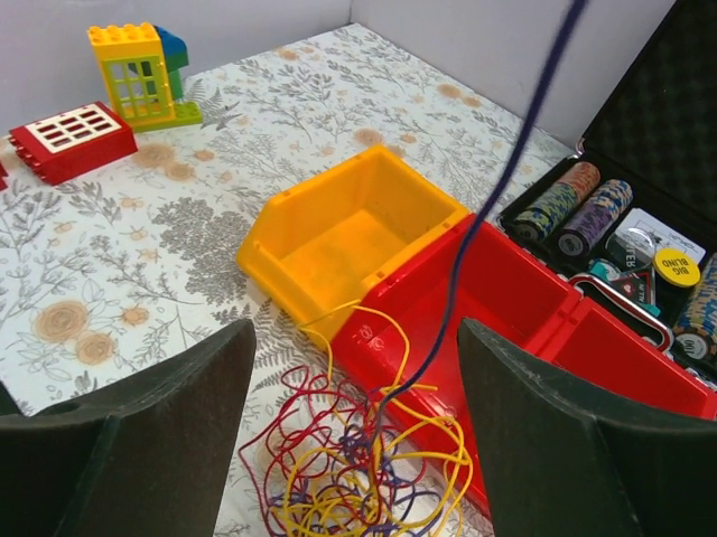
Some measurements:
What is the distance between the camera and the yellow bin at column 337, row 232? The depth is 46.6 cm.
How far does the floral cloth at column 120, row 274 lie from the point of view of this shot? It's about 39.7 cm away.
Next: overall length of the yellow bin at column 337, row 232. close to 18.3 cm
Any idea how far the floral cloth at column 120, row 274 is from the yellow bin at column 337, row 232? That's roughly 21.1 cm.
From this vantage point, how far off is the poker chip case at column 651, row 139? Maybe 52.7 cm.
